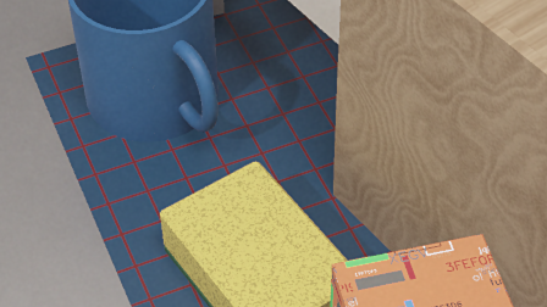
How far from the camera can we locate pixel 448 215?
707mm

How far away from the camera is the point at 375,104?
0.714 metres

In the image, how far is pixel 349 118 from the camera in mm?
748

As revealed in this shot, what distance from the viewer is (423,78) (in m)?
0.660
